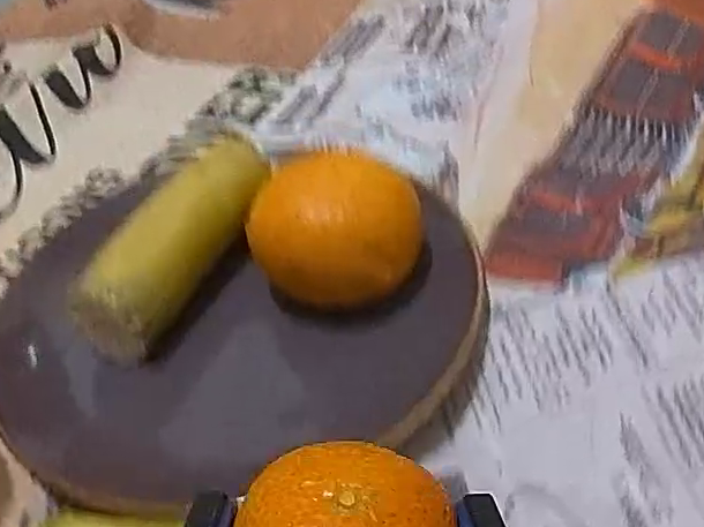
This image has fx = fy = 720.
1. A cursor meant for the orange at (337, 228) was placed on the banana by mistake. Which direction, as seen in this photo, corrects it: left or right?
right
2. If you cropped inward from the right edge of this photo, which would be cut off first, the orange at (337, 228) or the banana?
the orange
3. Would tapping the dark round plate at (245, 399) from the right move it closer to the middle of the image?
no
